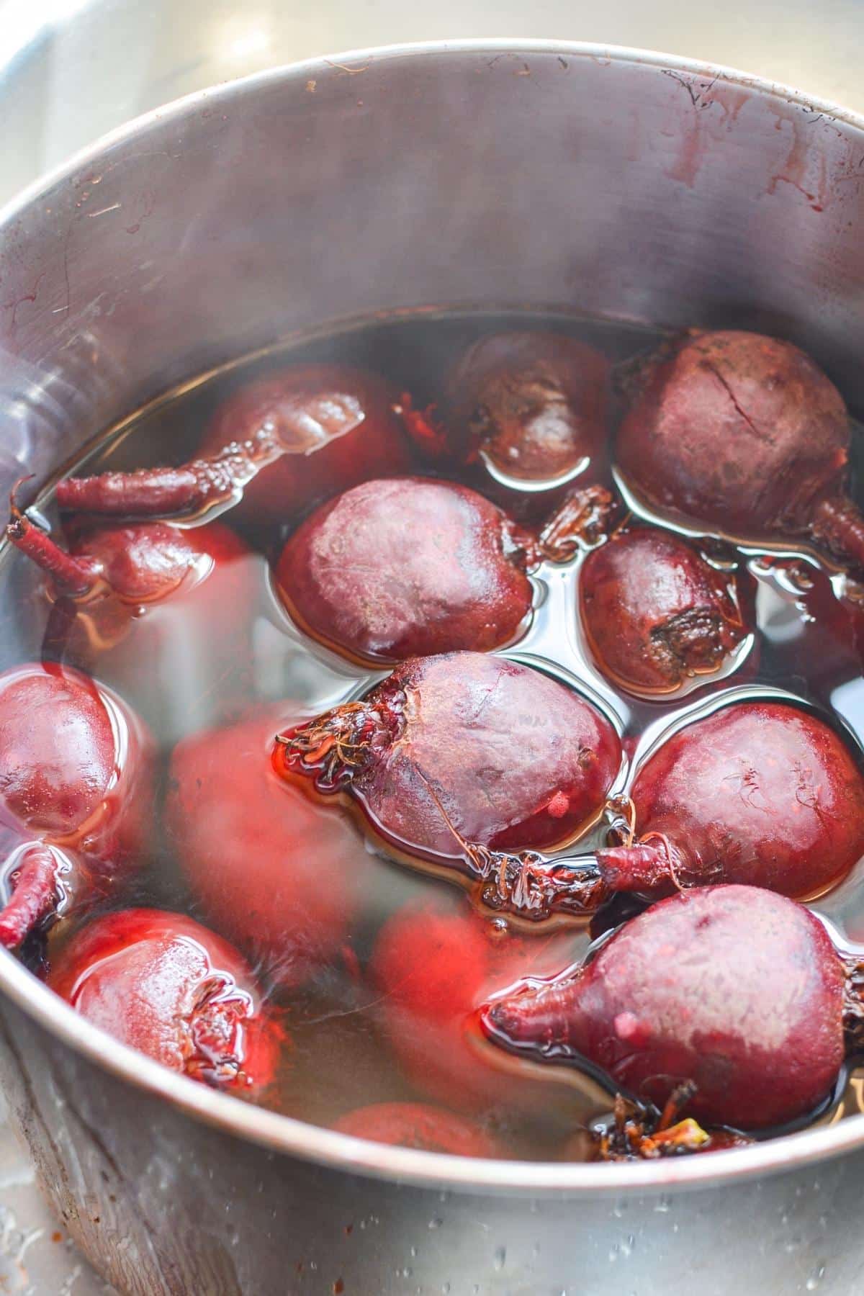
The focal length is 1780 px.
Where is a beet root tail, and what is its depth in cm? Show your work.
Pixel: (173, 484)
Edges: (63, 507), (303, 450)
Size in the image = √((303 - 63)² + (507 - 450)²) = 247 px
True size ≈ 8.4 cm
Depth = focal length · true size / size in the image = 1780 · 8.4 / 247 = 60.5 cm
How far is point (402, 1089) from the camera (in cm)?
49.6
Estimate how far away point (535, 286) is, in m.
0.66
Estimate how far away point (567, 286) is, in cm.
65.7
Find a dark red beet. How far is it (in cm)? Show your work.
Pixel: (698, 1009)
Edges: (483, 1011), (844, 1004)
Size in the image = √((844 - 483)² + (1011 - 1004)²) = 361 px
True size ≈ 9.5 cm
Depth = focal length · true size / size in the image = 1780 · 9.5 / 361 = 46.8 cm
